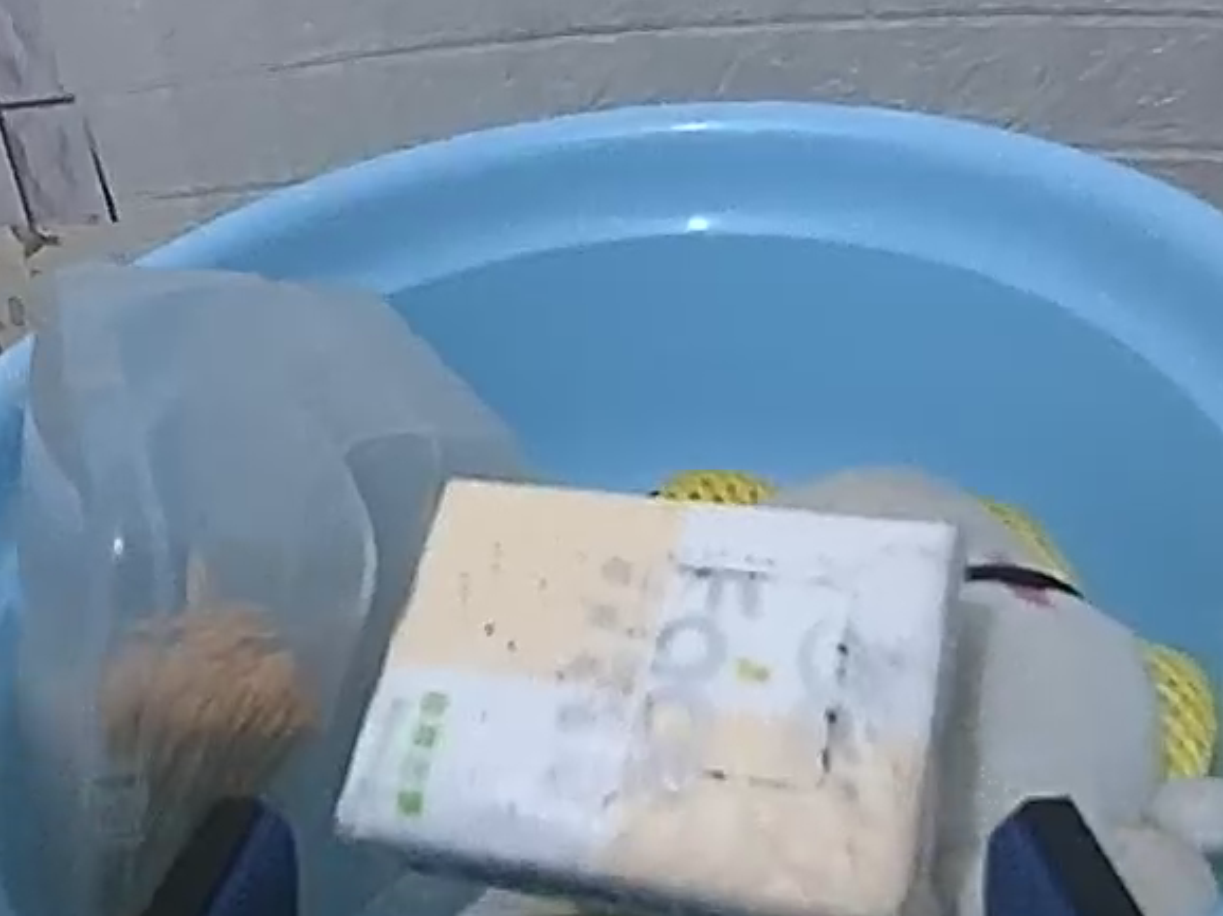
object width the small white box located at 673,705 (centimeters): 6.0
